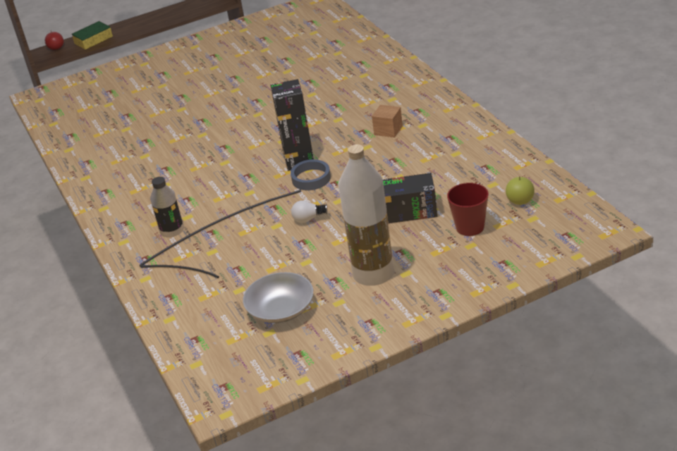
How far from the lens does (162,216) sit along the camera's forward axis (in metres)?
2.463

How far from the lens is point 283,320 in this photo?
7.163ft

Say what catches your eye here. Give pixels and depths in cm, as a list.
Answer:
- bulb (307, 211): 244.7 cm
- cup (468, 207): 229.9 cm

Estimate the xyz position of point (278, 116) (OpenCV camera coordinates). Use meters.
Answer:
(-0.138, -0.253, 2.557)

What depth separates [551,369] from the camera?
295.7 centimetres

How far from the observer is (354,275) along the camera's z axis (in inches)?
90.08

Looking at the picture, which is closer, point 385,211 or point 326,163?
point 385,211

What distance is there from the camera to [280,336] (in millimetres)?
2188

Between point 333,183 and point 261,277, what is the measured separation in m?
0.396

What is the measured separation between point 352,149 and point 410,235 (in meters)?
0.342

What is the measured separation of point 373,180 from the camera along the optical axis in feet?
7.018

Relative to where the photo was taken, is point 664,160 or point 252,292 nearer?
point 252,292

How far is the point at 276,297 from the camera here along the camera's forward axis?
2.279 metres

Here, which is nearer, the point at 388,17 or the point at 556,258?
the point at 556,258

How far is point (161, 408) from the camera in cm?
302.9

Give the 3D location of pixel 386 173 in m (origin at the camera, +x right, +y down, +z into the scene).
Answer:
(0.114, -0.123, 2.591)

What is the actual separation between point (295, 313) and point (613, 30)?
2.662 metres

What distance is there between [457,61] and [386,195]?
6.763ft
